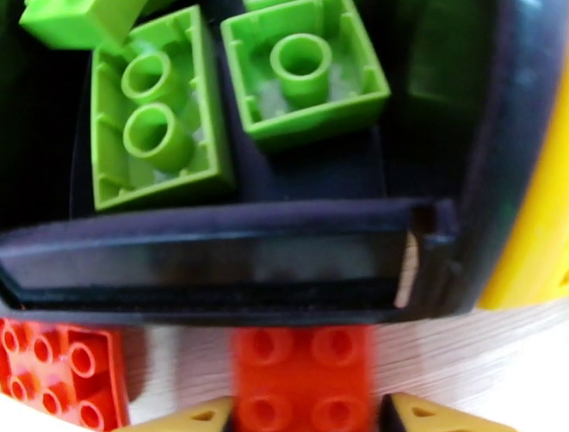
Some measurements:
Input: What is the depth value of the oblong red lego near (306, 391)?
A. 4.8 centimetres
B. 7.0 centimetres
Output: B
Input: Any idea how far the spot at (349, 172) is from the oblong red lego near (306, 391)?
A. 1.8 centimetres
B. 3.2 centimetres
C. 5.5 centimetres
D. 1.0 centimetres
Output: C
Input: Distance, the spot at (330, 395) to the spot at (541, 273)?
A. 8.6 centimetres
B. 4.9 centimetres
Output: B
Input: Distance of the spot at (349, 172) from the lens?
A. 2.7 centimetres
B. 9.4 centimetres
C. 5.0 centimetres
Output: B
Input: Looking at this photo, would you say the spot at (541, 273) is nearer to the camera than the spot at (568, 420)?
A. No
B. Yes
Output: B
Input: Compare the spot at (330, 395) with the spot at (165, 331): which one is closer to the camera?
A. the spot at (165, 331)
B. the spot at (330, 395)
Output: B
